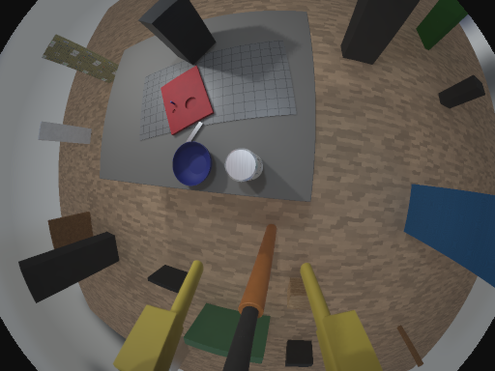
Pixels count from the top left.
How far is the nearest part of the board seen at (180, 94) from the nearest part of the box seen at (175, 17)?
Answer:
Around 2 cm.
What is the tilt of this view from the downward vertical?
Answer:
Around 12°.
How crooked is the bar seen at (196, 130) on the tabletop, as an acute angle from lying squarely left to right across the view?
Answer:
Around 52°.
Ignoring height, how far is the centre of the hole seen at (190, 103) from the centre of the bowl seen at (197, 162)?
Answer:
Around 20 cm.
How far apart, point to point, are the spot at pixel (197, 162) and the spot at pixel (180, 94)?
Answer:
Around 25 cm.
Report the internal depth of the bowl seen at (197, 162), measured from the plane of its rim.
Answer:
Around 4 cm.
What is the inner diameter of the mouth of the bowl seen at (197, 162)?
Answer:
Around 12 cm.
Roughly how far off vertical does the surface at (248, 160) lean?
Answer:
Around 88°.
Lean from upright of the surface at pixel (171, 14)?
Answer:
Around 1°.
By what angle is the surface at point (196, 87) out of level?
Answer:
Around 0°.
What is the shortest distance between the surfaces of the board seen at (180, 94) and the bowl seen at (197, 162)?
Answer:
Around 7 cm.
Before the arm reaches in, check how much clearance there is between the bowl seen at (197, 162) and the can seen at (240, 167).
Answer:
Around 6 cm.
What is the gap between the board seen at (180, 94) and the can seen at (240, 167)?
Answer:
Around 16 cm.
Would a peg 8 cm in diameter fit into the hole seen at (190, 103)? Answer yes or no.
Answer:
No.
